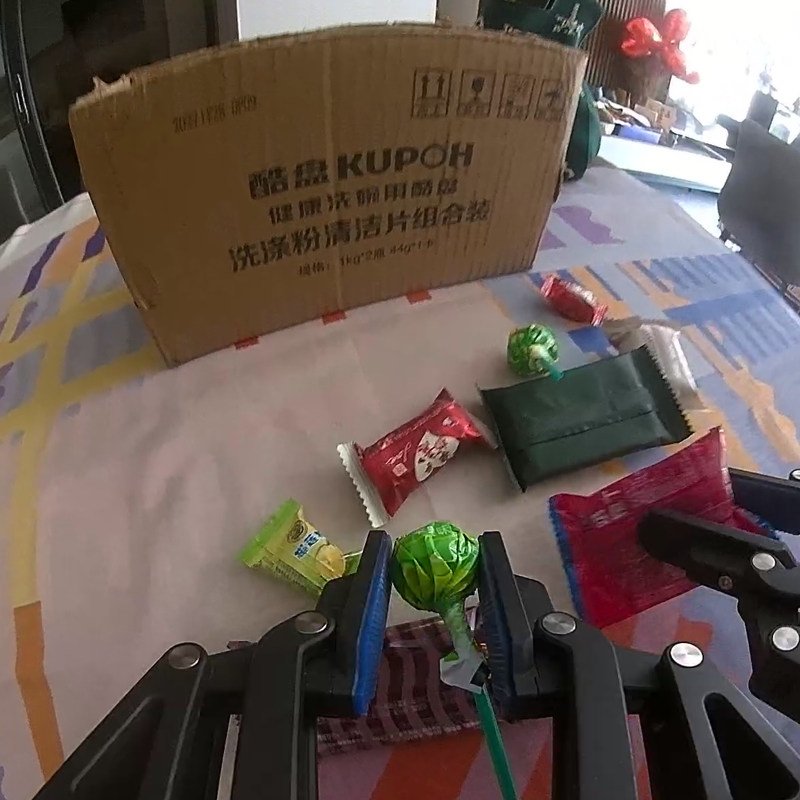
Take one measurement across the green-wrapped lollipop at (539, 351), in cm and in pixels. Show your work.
True span ≈ 2.5 cm
Edge pixels: (508, 356), (558, 349)
Apparent span = √((558 - 508)² + (356 - 349)²) = 50 px
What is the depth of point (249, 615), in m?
0.14
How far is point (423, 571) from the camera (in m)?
0.11
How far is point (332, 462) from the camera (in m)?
0.17
